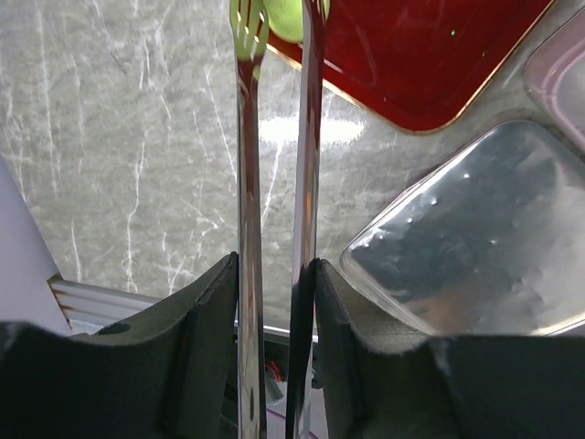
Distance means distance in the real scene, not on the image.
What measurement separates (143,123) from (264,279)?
190mm

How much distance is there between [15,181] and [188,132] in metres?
0.258

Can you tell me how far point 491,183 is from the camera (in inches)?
10.11

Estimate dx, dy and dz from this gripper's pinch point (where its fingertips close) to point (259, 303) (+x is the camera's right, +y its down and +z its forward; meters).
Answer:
(-0.008, 0.017, 0.003)

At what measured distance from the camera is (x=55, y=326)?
515 mm

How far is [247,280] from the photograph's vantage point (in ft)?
0.493

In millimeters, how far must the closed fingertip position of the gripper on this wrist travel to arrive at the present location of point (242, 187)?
37

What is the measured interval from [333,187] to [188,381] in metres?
0.237

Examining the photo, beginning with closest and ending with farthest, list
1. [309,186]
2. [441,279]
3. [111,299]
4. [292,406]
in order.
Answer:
[292,406] < [309,186] < [441,279] < [111,299]

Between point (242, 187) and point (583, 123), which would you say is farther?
point (583, 123)

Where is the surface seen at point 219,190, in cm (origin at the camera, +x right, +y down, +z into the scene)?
(-6.6, -2.9, 33.3)

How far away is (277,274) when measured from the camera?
36.6 centimetres

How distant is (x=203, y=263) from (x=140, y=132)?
149 millimetres

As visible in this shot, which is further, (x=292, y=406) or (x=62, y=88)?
(x=62, y=88)

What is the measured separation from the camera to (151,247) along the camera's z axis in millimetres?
403

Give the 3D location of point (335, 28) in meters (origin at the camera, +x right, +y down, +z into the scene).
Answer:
(0.029, -0.128, 0.235)

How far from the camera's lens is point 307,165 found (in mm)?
141

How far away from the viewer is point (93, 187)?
0.381m

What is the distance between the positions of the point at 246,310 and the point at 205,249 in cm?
24.4

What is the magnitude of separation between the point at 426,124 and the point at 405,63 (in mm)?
44

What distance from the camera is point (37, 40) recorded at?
1.017 feet

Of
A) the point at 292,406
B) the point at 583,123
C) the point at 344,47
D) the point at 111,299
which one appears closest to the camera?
the point at 292,406

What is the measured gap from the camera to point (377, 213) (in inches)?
11.68

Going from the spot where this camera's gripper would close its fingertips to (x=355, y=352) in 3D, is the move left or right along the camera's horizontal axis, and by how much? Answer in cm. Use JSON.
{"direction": "right", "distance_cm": 1.7}

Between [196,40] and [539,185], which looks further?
[196,40]

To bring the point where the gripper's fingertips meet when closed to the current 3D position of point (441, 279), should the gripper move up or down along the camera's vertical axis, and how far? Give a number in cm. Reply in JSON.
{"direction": "down", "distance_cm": 3.2}

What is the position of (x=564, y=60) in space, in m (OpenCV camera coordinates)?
(0.132, -0.078, 0.171)
